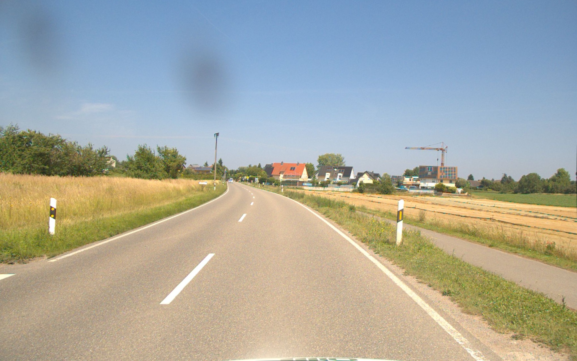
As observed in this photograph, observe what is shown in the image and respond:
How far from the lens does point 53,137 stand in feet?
149

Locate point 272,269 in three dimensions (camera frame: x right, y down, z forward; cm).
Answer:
(-36, 152, 837)

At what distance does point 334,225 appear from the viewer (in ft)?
54.5

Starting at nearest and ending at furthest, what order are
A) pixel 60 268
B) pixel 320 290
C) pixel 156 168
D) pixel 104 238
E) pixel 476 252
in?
pixel 320 290 → pixel 60 268 → pixel 104 238 → pixel 476 252 → pixel 156 168

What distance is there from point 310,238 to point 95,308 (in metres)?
7.59

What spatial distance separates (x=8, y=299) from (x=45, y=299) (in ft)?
1.65

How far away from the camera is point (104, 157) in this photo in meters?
55.0

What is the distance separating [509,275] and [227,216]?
13316 millimetres

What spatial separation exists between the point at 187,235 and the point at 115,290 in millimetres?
6794

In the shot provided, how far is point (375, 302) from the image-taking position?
20.0 feet

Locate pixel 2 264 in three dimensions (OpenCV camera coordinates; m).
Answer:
(-5.50, 1.57, 9.17)

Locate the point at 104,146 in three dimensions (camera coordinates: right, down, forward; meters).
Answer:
(-21.58, -3.36, 55.48)

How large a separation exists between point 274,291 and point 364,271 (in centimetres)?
209

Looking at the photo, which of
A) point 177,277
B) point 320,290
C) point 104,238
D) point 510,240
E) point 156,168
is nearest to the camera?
point 320,290

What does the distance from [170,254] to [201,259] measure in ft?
3.32

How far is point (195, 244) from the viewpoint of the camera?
11.7m

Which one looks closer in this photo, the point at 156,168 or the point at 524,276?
the point at 524,276

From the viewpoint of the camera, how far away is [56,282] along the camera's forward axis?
7434 millimetres

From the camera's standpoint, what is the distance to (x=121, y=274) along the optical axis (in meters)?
7.90

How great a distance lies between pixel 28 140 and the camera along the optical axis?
44.7 metres

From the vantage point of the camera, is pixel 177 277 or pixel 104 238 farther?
pixel 104 238

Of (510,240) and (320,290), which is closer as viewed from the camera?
(320,290)

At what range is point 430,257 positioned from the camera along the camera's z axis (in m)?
9.73
